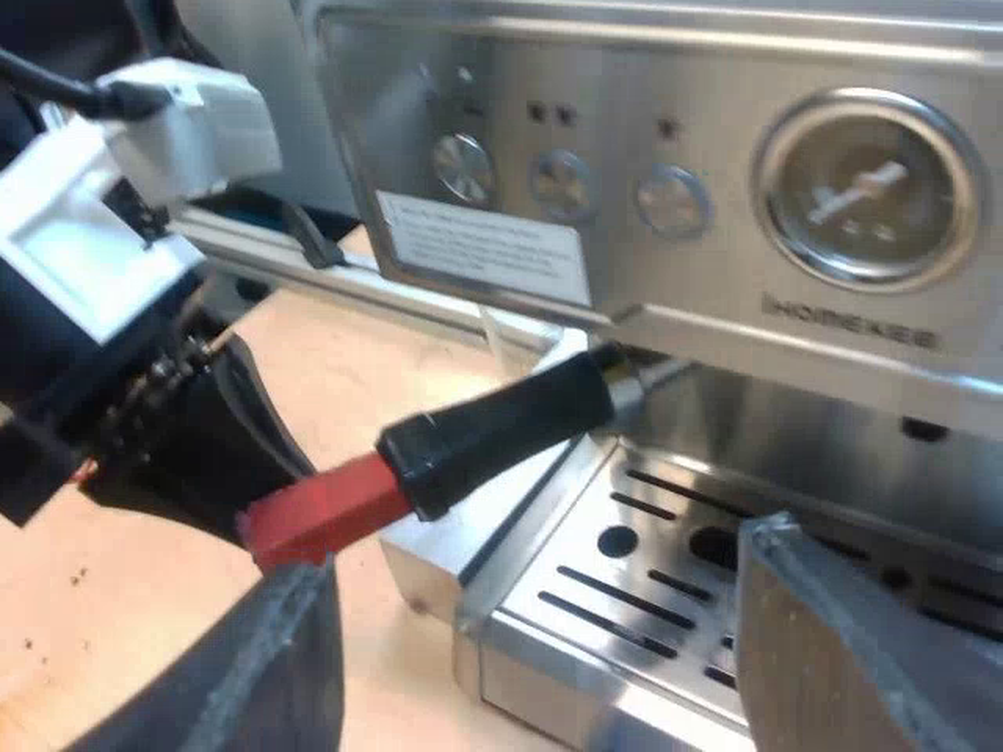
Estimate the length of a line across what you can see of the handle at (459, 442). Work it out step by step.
Physical size ≈ 3.2 cm
Edges: (443, 409), (481, 486)
Size in the image = sqrt((481 - 443)^2 + (486 - 409)^2) = 86 px
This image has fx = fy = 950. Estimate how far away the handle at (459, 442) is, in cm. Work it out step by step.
Distance = focal length * physical size / size in the image = 950 * 3.2 / 86 = 35.3 cm
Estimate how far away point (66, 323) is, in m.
0.266
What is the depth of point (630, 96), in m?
0.212
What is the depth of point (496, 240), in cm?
26.5
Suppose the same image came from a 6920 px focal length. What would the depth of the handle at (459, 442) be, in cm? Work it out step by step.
Distance = focal length * physical size / size in the image = 6920 * 3.2 / 86 = 257.5 cm
